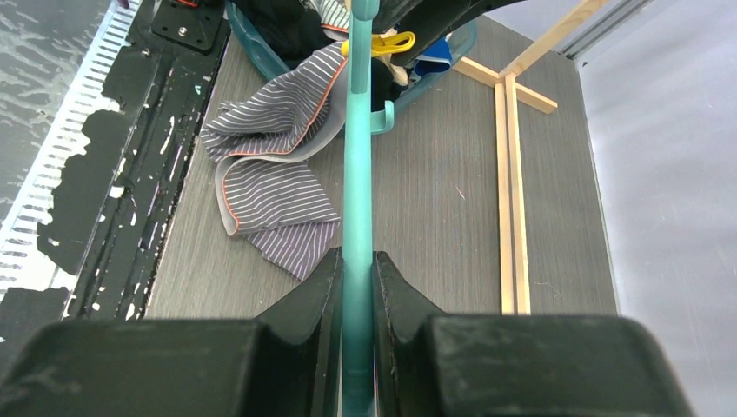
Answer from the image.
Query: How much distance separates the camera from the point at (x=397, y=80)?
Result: Close to 49 cm.
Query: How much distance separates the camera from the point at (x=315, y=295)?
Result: Close to 10 cm.
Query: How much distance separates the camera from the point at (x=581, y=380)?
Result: Close to 3 cm.
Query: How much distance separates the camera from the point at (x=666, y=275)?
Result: Close to 61 cm.
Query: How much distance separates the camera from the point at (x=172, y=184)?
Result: Close to 41 cm.
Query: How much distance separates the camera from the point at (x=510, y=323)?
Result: Close to 3 cm.
